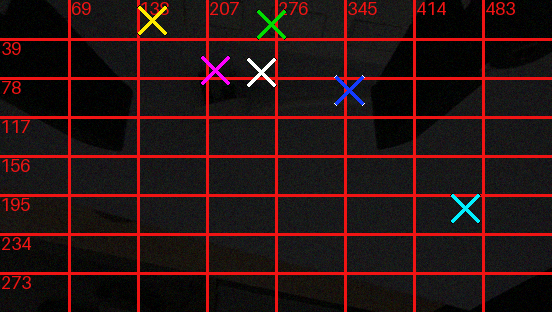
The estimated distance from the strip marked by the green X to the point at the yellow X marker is 60 mm.
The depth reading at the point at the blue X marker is 202 mm.
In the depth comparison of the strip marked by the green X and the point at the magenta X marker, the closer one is the strip marked by the green X.
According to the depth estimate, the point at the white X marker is 189 mm from the camera.
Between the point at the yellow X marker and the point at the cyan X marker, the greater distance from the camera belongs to the point at the cyan X marker.
